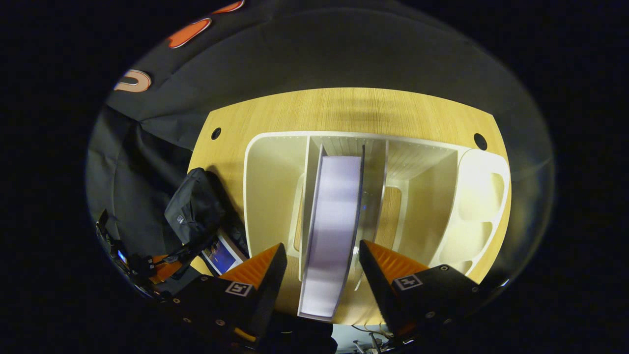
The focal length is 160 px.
If you stretched a string from the pale book at 331,231 straight to the schoolbag at 193,212, how long would it be, in centimeters? Digits only. 43.3
camera to the schoolbag at 193,212 distance pls
In centimeters, please. Digits only. 34.4
How distant is the table at 344,107 from the white bookshelf at 275,196, in centimeters? Digits only. 29.5
